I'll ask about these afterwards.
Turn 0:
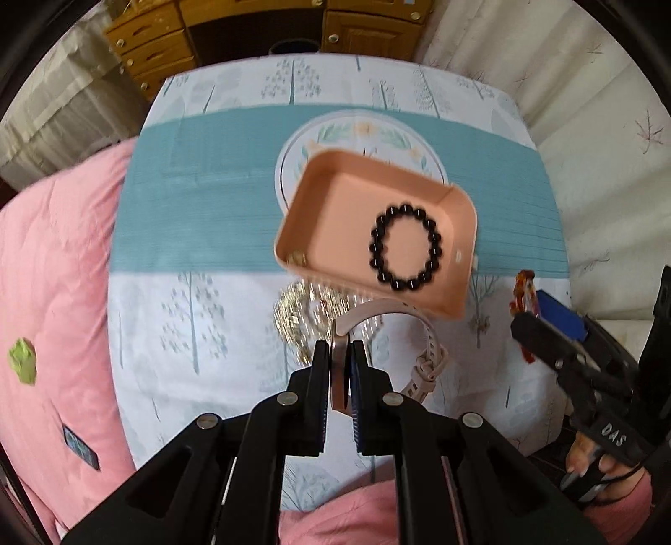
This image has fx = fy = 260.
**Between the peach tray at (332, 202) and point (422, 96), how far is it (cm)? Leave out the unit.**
24.2

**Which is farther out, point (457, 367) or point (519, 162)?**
point (519, 162)

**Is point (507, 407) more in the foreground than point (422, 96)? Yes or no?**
Yes

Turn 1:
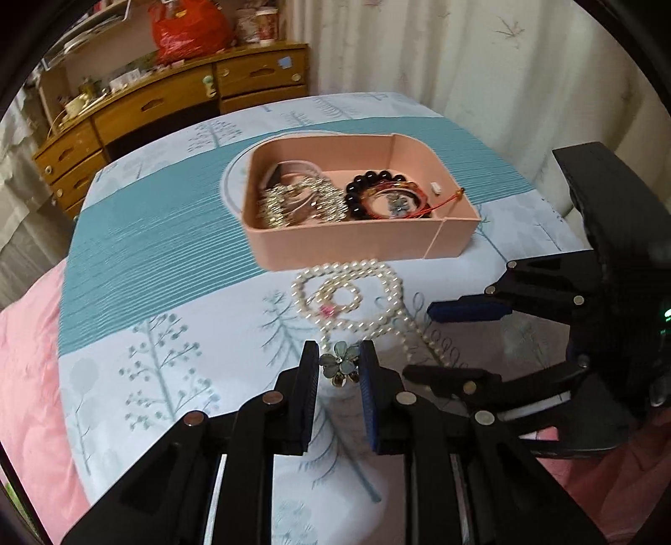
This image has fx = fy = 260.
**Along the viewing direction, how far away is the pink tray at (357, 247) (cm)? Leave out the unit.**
18.5

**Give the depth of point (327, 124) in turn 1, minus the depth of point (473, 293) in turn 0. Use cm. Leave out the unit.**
6.7

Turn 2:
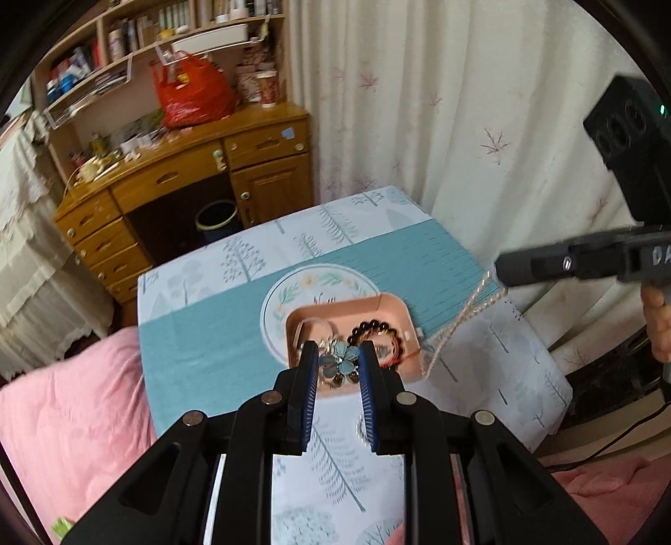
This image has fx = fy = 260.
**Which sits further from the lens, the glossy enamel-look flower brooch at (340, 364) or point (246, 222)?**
point (246, 222)

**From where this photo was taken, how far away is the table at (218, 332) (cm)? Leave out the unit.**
38.8

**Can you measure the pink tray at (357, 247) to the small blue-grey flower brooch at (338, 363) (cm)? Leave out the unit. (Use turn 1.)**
9.0

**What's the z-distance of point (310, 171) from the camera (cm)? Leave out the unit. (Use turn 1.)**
24.4

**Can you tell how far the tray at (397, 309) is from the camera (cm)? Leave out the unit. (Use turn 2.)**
38.4

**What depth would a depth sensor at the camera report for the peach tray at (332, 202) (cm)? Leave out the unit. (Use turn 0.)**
26.4

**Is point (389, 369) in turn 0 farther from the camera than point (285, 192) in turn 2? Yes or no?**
No

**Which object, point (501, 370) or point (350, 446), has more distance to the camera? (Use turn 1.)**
point (501, 370)

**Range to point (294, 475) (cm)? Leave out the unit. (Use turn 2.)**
26.6

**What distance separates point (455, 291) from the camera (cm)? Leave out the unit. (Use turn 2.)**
43.9

